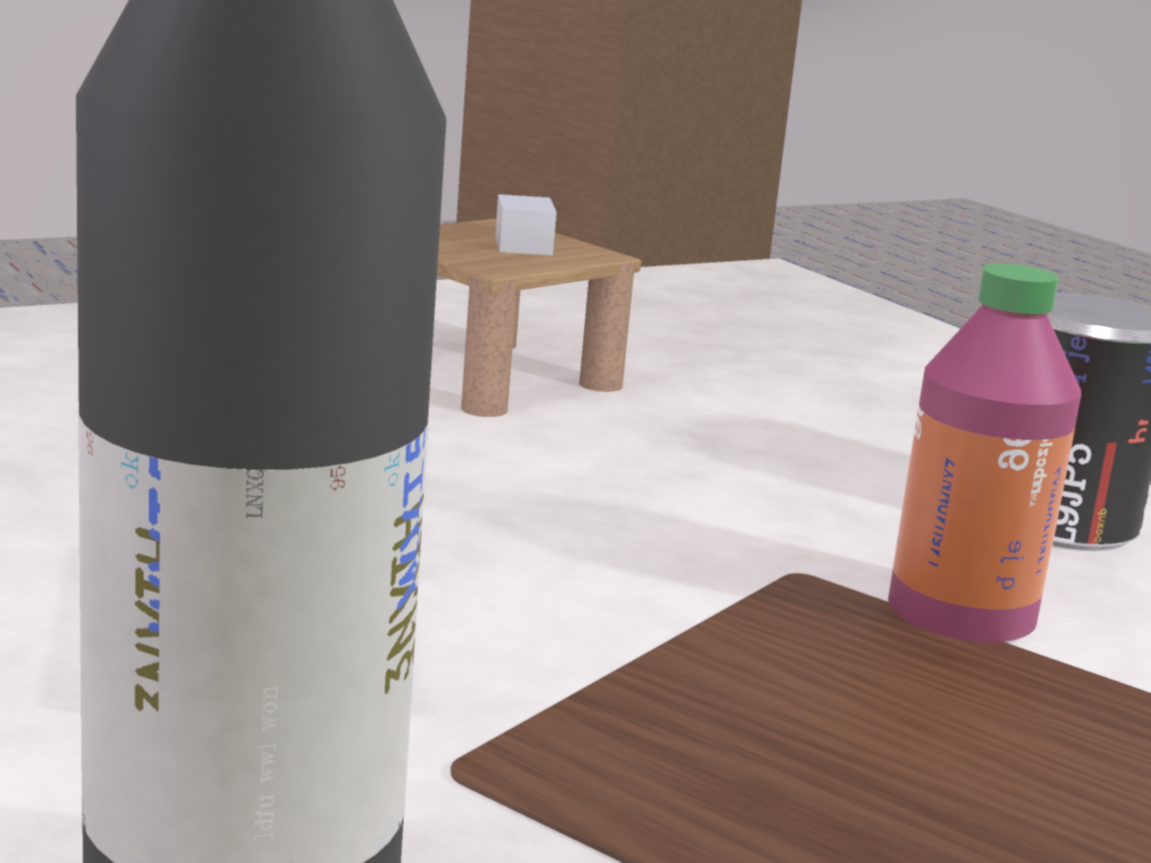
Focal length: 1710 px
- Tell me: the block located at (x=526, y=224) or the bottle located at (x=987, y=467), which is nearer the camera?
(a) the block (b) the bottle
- (b)
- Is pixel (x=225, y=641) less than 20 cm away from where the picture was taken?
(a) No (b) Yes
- (a)
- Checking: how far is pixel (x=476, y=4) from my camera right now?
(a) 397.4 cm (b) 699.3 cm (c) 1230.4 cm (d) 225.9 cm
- (a)
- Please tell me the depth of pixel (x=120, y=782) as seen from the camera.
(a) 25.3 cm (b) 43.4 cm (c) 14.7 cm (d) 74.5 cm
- (b)
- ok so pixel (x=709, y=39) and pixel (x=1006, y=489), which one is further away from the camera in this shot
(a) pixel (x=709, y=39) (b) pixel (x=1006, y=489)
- (a)
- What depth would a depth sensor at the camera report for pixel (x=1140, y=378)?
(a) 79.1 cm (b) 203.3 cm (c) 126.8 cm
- (a)
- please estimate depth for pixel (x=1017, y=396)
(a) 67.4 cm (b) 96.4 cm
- (a)
